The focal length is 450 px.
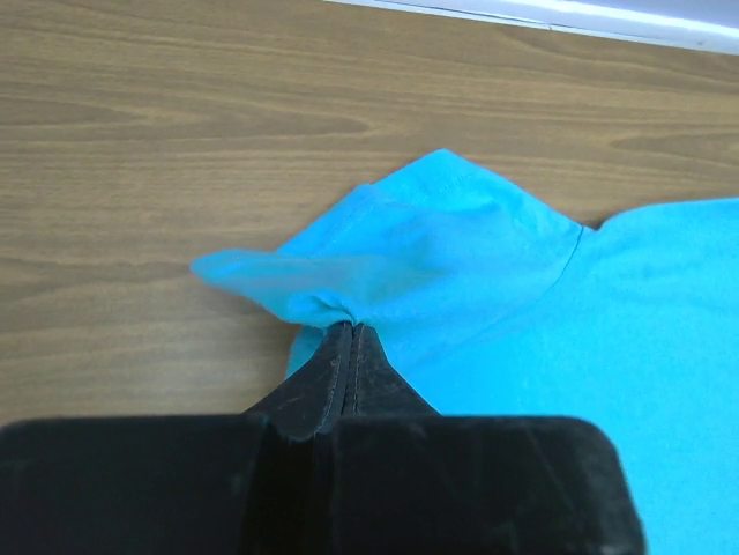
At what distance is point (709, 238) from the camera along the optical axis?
0.26 m

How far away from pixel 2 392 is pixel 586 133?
0.32 meters

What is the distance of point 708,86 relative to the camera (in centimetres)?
28.9

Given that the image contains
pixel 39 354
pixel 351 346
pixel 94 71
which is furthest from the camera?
pixel 94 71

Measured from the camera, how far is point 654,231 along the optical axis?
0.26 meters

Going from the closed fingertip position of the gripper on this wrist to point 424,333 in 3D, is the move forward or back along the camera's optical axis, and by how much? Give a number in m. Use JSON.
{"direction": "forward", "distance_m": 0.066}

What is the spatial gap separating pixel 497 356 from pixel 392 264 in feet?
0.23

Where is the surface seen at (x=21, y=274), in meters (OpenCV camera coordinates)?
(-0.155, -0.004, 0.197)

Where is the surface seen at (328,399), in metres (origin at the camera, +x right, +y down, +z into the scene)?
(-0.008, 0.022, 0.085)

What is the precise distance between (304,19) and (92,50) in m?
0.10

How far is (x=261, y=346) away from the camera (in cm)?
21.2

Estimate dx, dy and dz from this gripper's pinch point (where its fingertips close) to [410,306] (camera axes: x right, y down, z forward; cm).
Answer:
(2.3, -0.6, 5.7)

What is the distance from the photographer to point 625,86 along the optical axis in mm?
275

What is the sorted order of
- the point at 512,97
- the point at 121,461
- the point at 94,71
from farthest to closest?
the point at 512,97, the point at 94,71, the point at 121,461

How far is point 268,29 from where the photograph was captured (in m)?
0.23

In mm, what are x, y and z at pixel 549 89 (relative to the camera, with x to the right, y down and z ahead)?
(104, -114, 264)

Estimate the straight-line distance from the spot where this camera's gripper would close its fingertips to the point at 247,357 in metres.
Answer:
0.08

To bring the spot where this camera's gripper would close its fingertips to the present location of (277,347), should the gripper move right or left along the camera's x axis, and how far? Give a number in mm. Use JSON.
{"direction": "left", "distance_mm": 39}

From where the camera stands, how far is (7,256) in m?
0.20

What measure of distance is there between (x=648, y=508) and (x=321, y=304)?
0.670 feet

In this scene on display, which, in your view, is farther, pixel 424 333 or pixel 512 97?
pixel 512 97

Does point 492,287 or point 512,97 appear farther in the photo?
point 512,97

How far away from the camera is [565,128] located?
0.861 ft

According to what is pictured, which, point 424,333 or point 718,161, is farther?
point 718,161

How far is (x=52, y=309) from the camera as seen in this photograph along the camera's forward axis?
0.20 meters

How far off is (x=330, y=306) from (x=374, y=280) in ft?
0.11

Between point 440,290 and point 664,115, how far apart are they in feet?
0.65
